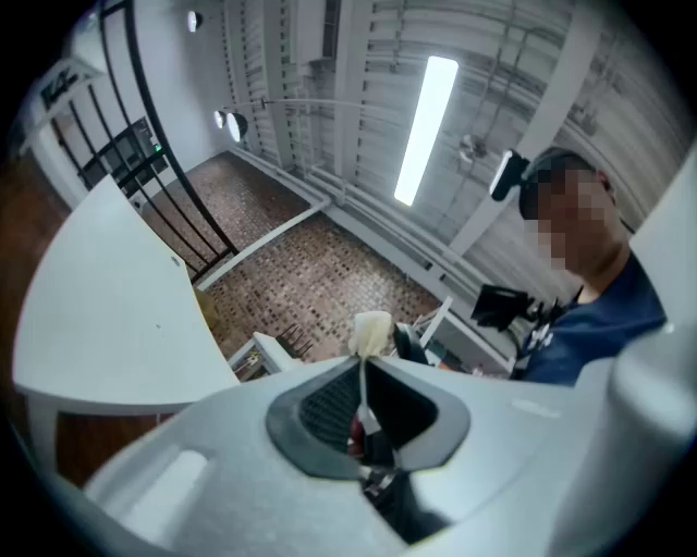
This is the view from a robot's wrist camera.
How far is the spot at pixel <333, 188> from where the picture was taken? Somewhere near 217.4 centimeters.
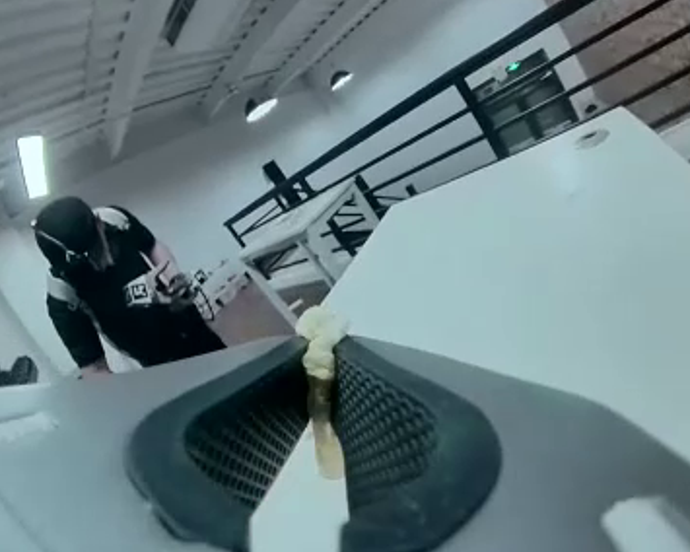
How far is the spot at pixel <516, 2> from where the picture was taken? Somewhere near 288.9 centimeters.
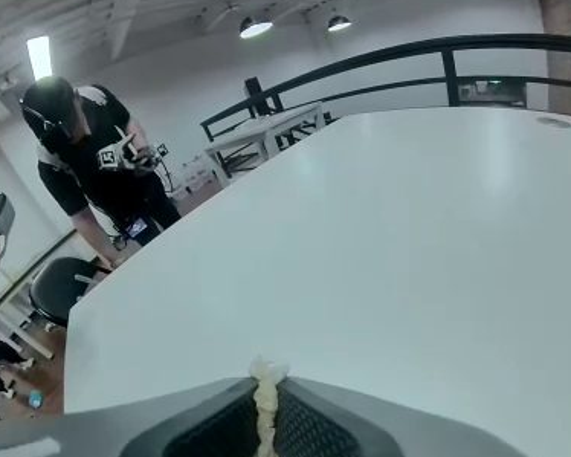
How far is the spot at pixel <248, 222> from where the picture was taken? Somewhere near 28.4 centimeters.
